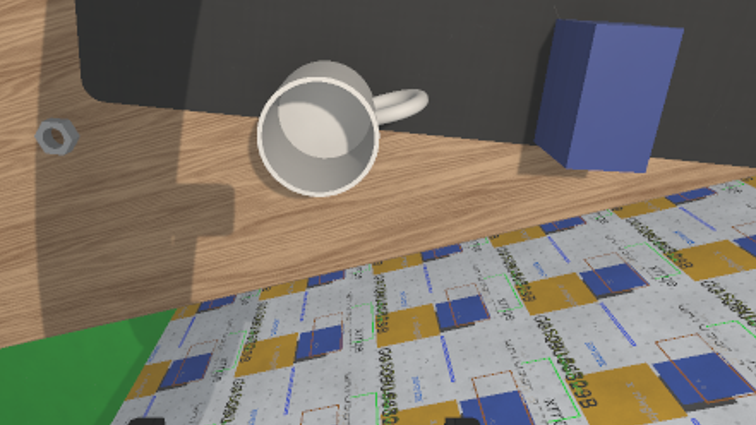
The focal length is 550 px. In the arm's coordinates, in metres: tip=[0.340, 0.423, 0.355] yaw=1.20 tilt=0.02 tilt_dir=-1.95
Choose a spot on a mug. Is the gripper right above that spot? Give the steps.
Mug: at (328, 127)
Going straight down, the gripper lands at: (339, 136)
Error right in the image ≈ -0.009 m
Error up in the image ≈ 0.007 m
Image right, in the arm's axes = (cos(yaw), sin(yaw)) = (cos(1.20), sin(1.20)) = (0.362, 0.932)
Image up, in the arm's axes = (-sin(yaw), cos(yaw)) = (-0.932, 0.362)
Move = error right × image right + error up × image up = -0.009 × (0.362, 0.932) + 0.007 × (-0.932, 0.362) = (-0.010, -0.006) m
Goal = tip + move = (0.340, 0.423) + (-0.010, -0.006) = (0.330, 0.417) m
Distance to move = √((-0.010)² + (-0.006)²) = 0.012 m
Lined up (within 0.02 m)? 0.012 < 0.02, so yes
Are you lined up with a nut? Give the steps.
Nut: at (48, 139)
Going straight down, the gripper lands at: (339, 136)
Error right in the image ≈ -0.231 m
Error up in the image ≈ -0.003 m
Image right, in the arm's axes = (cos(yaw), sin(yaw)) = (cos(1.20), sin(1.20)) = (0.362, 0.932)
Image up, in the arm's axes = (-sin(yaw), cos(yaw)) = (-0.932, 0.362)
Move = error right × image right + error up × image up = -0.231 × (0.362, 0.932) + (-0.003) × (-0.932, 0.362) = (-0.081, -0.216) m
Goal = tip + move = (0.340, 0.423) + (-0.081, -0.216) = (0.259, 0.207) m
Distance to move = √((-0.081)² + (-0.216)²) = 0.231 m
Lined up (within 0.02 m)? 0.231 ≥ 0.02, so no
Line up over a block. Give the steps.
Block: at (606, 93)
Going straight down, the gripper lands at: (339, 136)
Error right in the image ≈ 0.170 m
Error up in the image ≈ 0.046 m
Image right, in the arm's axes = (cos(yaw), sin(yaw)) = (cos(1.20), sin(1.20)) = (0.362, 0.932)
Image up, in the arm's axes = (-sin(yaw), cos(yaw)) = (-0.932, 0.362)
Move = error right × image right + error up × image up = 0.170 × (0.362, 0.932) + 0.046 × (-0.932, 0.362) = (0.019, 0.175) m
Goal = tip + move = (0.340, 0.423) + (0.019, 0.175) = (0.359, 0.598) m
Distance to move = √(0.019² + 0.175²) = 0.176 m
Lined up already (within 0.02 m)? 0.176 ≥ 0.02, so no
